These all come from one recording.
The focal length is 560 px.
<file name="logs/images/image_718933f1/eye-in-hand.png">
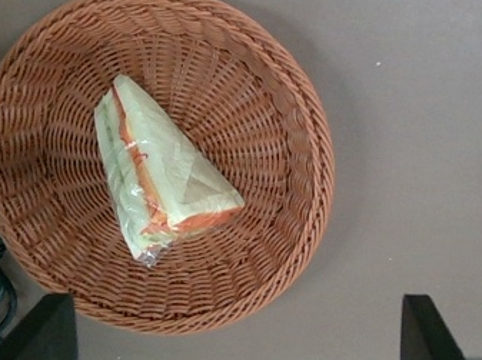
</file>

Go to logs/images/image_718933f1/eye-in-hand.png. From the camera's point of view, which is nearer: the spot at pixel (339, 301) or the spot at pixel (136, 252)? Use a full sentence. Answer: Looking at the spot at pixel (339, 301) and the spot at pixel (136, 252), the camera sits closer to the spot at pixel (136, 252).
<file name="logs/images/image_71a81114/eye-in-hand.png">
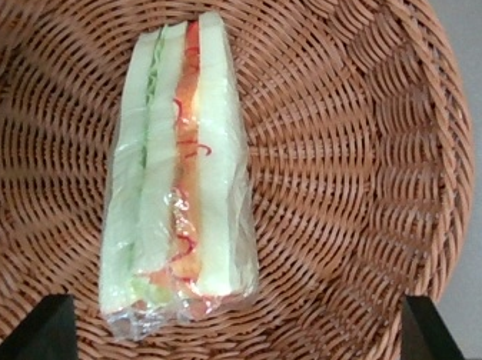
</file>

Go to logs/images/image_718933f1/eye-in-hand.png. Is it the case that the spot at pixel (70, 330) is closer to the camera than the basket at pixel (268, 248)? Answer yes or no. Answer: Yes.
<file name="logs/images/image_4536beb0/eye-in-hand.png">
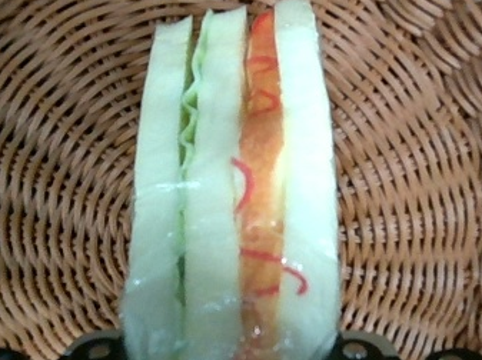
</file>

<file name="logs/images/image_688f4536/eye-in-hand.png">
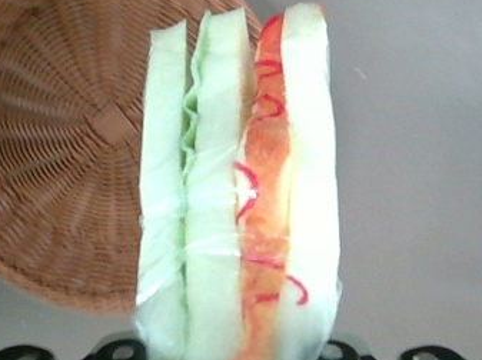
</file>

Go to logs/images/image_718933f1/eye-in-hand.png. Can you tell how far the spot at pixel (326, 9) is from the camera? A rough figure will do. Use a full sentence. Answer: The camera is separated from the spot at pixel (326, 9) by 446 mm.
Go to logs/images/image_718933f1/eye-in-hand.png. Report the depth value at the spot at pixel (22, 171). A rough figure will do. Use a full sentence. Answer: The estimated depth of the spot at pixel (22, 171) from the camera is 495 mm.
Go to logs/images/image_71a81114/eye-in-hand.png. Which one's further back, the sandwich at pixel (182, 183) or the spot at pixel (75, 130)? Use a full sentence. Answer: Between the sandwich at pixel (182, 183) and the spot at pixel (75, 130), the one lying at greater depth is the spot at pixel (75, 130).
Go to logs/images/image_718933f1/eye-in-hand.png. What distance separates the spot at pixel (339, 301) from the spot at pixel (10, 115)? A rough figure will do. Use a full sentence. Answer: Between the spot at pixel (339, 301) and the spot at pixel (10, 115), the distance is 336 mm.
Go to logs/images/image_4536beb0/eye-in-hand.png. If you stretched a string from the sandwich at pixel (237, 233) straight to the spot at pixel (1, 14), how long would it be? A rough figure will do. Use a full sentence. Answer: A straight line from the sandwich at pixel (237, 233) to the spot at pixel (1, 14) would be 133 mm long.
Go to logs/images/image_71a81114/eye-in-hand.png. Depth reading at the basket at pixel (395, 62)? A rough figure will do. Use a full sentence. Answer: Measured from the camera, the basket at pixel (395, 62) is 271 mm away.
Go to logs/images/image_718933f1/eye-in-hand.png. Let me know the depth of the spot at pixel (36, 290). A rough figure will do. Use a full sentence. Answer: The distance from the camera to the spot at pixel (36, 290) is 569 mm.
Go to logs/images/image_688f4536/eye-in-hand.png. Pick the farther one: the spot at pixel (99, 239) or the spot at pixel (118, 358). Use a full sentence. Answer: Between the spot at pixel (99, 239) and the spot at pixel (118, 358), the object deeper in the scene is the spot at pixel (99, 239).
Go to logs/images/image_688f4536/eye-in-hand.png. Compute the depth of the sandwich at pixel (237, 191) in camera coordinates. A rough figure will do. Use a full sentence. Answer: The sandwich at pixel (237, 191) sits 134 mm from the camera.
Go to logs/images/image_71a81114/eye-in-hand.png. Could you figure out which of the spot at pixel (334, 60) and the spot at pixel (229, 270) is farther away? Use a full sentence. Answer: In terms of distance to the camera, between the spot at pixel (334, 60) and the spot at pixel (229, 270) the larger belongs to the spot at pixel (334, 60).
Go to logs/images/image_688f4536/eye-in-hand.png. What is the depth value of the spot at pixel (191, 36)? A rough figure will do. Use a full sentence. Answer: By my estimate, the spot at pixel (191, 36) is 434 mm from the camera.
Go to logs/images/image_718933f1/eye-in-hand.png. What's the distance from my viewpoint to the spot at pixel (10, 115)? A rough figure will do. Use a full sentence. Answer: The depth of the spot at pixel (10, 115) is 469 mm.
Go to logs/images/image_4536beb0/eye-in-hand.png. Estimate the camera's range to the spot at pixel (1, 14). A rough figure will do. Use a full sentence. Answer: The camera's distance to the spot at pixel (1, 14) comes out to 201 mm.
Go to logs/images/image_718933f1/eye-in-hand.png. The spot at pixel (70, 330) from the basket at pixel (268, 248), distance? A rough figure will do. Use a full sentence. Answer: The spot at pixel (70, 330) and the basket at pixel (268, 248) sit about 345 mm from each other.
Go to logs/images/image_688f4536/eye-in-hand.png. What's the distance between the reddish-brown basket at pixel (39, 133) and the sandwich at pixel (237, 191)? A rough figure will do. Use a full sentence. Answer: distance from the reddish-brown basket at pixel (39, 133) to the sandwich at pixel (237, 191) is roughly 366 mm
